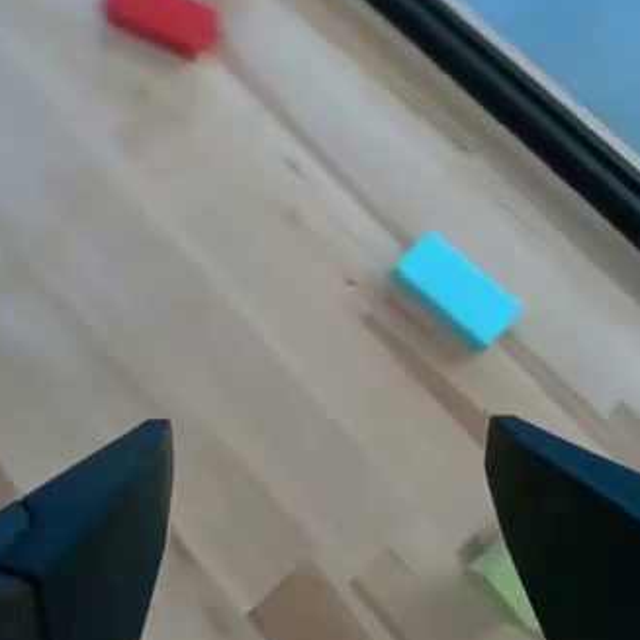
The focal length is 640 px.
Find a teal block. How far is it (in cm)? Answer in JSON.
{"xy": [435, 274], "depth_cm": 31.7}
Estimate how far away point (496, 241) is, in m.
0.34
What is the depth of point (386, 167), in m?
0.35
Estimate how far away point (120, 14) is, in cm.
36.2
